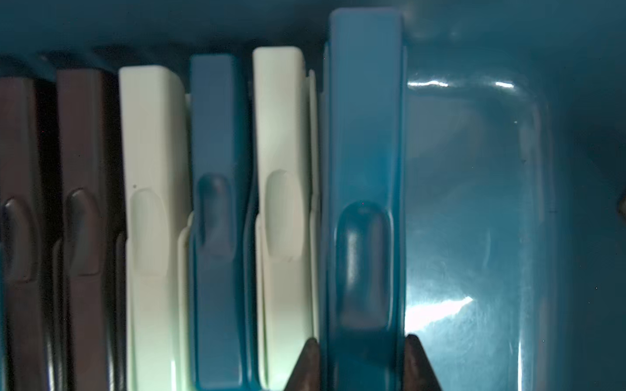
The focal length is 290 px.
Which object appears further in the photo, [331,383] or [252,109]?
[252,109]

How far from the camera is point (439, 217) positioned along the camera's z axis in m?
0.151

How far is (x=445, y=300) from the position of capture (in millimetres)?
155

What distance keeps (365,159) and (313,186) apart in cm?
5.1

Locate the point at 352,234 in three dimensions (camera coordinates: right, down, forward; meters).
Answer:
(0.012, 0.011, 0.085)

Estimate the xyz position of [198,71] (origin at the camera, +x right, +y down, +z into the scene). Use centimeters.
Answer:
(-4.8, -5.0, 13.3)

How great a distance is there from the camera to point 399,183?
0.275 ft

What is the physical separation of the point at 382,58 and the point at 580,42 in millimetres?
89

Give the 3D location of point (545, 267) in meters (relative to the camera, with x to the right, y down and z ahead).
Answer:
(0.126, 0.037, 0.145)

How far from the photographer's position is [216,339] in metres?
0.134

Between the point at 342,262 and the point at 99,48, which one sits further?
the point at 99,48

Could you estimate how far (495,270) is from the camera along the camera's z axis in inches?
5.89

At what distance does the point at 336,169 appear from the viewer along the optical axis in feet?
0.280

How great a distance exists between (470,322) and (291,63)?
6.12 inches

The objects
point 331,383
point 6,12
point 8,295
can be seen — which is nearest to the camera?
point 331,383

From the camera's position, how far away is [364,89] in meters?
0.083

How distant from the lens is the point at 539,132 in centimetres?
13.9

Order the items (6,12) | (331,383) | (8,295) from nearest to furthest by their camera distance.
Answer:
(331,383) < (6,12) < (8,295)

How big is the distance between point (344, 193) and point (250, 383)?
9.7 cm

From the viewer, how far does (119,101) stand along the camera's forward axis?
0.466 ft

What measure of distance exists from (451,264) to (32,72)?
226 mm

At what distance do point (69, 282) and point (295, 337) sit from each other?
10.1 centimetres

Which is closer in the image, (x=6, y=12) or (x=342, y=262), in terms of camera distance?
(x=342, y=262)
